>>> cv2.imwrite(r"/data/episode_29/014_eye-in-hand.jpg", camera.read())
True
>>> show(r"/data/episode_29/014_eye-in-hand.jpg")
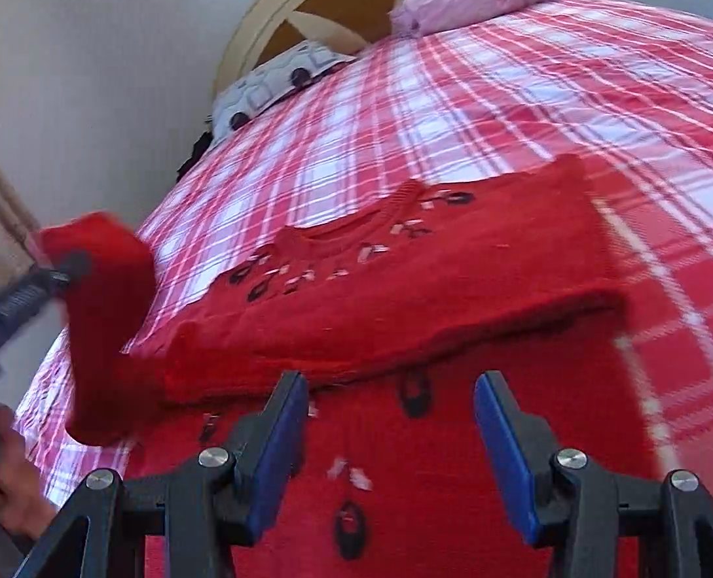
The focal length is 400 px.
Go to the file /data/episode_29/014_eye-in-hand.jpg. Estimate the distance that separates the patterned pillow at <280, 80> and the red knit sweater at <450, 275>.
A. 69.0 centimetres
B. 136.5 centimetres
B
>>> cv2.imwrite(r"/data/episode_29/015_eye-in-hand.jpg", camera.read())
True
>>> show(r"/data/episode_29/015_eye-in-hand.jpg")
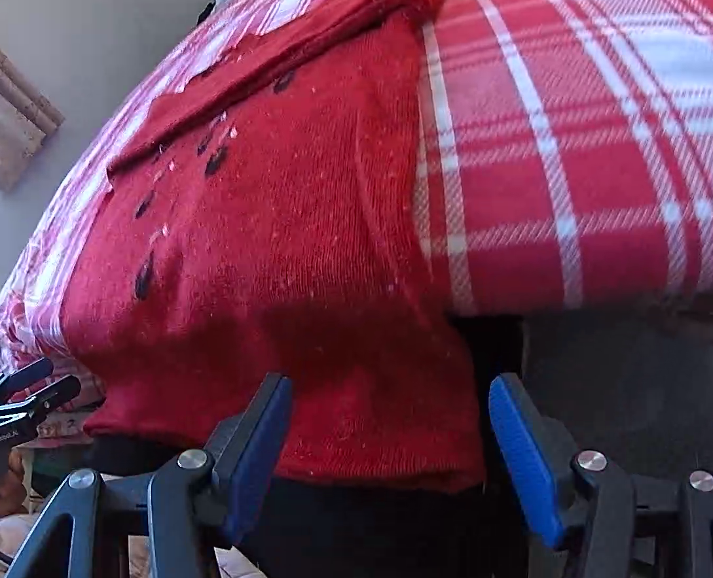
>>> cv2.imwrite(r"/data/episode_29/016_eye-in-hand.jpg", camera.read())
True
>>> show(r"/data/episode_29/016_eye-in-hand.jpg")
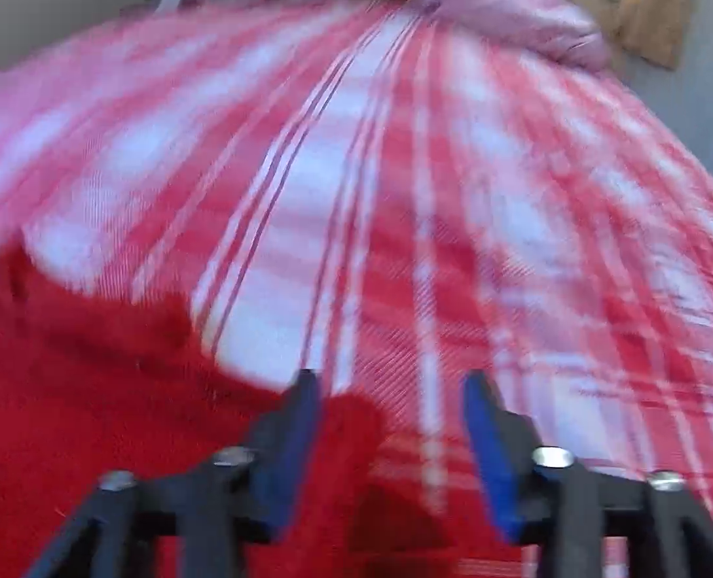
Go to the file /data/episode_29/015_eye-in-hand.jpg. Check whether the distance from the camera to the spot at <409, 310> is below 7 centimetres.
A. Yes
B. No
B
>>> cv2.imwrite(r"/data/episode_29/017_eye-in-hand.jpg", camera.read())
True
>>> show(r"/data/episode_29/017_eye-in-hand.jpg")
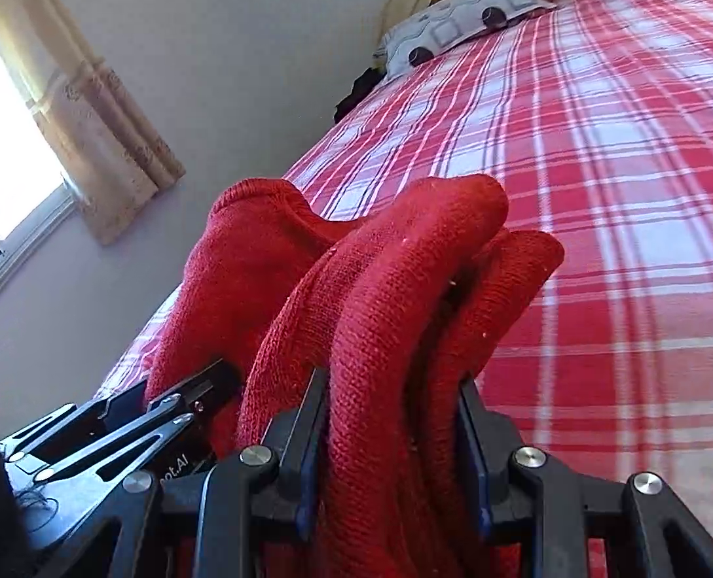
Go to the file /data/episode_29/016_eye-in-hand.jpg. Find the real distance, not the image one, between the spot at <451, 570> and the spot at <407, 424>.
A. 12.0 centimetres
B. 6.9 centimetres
B
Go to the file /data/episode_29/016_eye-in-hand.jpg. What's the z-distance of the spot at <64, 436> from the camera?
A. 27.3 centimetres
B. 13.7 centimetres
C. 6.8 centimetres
B
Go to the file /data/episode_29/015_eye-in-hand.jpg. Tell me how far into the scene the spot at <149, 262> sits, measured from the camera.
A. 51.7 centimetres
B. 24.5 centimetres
B
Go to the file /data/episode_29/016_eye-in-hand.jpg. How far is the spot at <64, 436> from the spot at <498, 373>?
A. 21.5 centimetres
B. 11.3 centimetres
A
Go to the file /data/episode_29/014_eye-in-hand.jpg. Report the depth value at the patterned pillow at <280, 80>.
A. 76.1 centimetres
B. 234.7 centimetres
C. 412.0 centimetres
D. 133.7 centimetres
D
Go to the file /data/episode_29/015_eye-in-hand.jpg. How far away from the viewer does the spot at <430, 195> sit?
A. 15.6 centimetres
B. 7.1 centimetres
A
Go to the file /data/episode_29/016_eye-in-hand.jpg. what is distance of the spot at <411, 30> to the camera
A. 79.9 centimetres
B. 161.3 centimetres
A
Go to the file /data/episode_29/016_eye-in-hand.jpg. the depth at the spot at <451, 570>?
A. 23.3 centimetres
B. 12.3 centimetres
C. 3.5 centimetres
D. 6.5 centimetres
B
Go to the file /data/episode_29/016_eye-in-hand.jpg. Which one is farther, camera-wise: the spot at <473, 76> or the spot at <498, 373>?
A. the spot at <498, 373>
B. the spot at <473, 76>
B
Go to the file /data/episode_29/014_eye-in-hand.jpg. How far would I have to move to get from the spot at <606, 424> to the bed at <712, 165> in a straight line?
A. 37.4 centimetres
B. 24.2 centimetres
B
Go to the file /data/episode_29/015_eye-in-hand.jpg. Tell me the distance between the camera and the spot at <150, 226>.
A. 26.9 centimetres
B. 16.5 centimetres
A
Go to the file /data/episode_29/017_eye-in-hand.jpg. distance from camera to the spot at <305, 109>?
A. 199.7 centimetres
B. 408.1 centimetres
A
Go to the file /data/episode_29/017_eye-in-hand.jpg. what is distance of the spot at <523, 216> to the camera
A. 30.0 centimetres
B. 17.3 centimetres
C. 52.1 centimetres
A
